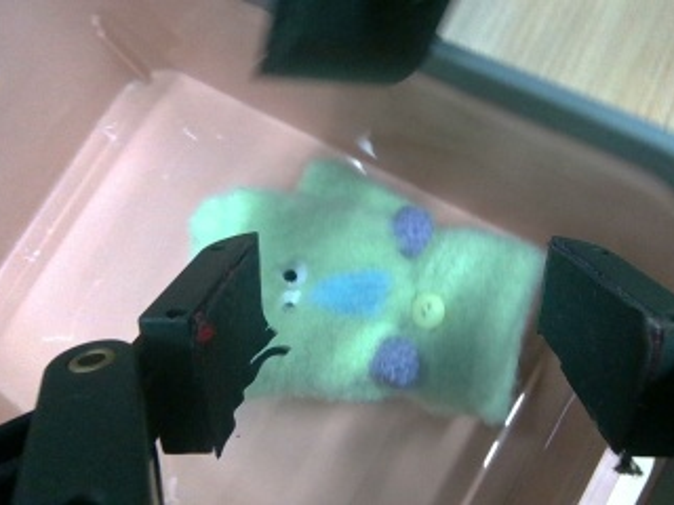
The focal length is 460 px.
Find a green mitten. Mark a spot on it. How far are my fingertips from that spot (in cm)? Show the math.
Where the fingertips would meet: pixel (399, 283), depth ≈ 11.4 cm
Green mitten: pixel (399, 295), depth ≈ 14.4 cm
Ahead = object depth − fingertip depth = 14.4 − 11.4 = 3.0 cm
Right of the fingertips ≈ 0.3 cm
Down from the fingertips ≈ 0.6 cm
Distance = √(ahead² + right² + down²) = √(3.0² + 0.3² + 0.6²) = 3.1 cm
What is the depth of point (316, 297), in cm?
14.7
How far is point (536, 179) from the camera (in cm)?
13.6
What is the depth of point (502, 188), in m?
0.153
